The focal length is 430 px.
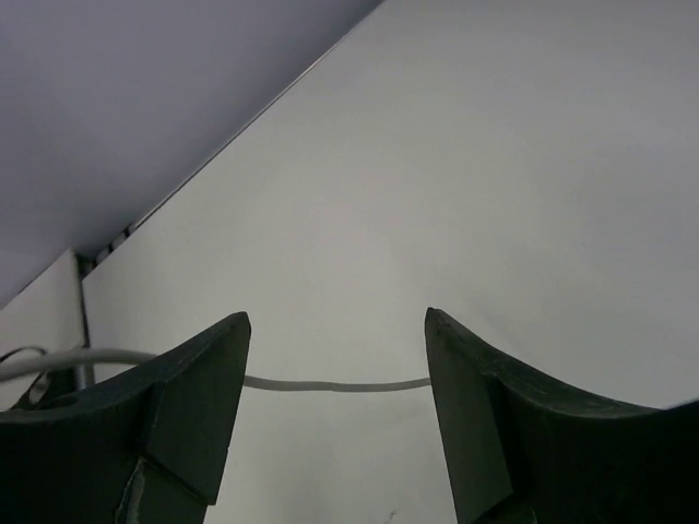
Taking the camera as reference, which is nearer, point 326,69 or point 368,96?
point 368,96

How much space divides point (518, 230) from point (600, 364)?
9.6 cm

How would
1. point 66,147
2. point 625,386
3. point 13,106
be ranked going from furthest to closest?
1. point 66,147
2. point 13,106
3. point 625,386

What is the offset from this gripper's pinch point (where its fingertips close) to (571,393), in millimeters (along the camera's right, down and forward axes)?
(45, 4, -72)

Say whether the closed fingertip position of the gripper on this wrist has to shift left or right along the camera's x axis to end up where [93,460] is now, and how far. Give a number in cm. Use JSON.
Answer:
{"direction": "left", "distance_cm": 3.1}

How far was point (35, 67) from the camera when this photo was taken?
1.470 feet

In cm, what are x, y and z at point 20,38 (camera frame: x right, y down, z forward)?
(-33.3, -22.7, 42.9)

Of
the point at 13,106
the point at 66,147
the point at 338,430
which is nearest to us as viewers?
the point at 338,430

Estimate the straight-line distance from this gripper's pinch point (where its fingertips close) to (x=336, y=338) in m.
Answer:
0.16

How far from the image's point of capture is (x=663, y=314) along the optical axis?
0.22m

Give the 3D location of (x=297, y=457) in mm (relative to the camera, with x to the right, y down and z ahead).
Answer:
(-34, 122, 271)

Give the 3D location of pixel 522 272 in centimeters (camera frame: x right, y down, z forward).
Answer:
(10.4, 0.4, 26.2)

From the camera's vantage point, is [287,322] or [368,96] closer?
[287,322]

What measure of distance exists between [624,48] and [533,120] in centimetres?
8.2

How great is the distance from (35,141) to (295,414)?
449mm

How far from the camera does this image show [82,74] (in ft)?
1.54

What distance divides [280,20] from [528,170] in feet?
1.28

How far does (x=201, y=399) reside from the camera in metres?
0.10

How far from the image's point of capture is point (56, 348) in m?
0.45

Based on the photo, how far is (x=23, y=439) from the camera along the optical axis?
0.05 metres

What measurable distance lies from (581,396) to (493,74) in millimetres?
346

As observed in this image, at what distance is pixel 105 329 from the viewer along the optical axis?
438 millimetres

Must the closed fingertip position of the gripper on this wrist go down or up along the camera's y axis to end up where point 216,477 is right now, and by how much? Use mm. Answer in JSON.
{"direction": "down", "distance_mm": 36}

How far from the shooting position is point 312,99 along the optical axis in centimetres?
46.8

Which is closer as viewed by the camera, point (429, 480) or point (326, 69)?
point (429, 480)

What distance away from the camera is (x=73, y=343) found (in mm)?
440

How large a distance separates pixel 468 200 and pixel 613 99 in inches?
4.65
